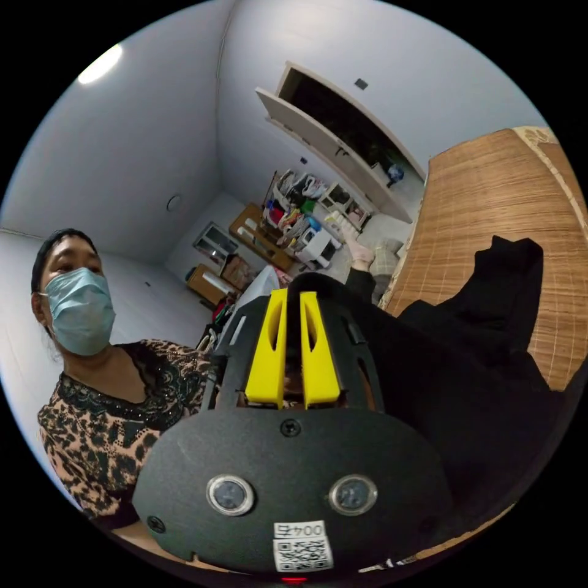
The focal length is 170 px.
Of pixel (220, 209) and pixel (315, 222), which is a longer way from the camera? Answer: Of pixel (220, 209) and pixel (315, 222), the more distant from the viewpoint is pixel (220, 209).
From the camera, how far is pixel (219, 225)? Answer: The estimated depth of pixel (219, 225) from the camera is 18.6ft.
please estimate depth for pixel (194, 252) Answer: The range from the camera to pixel (194, 252) is 18.3ft.
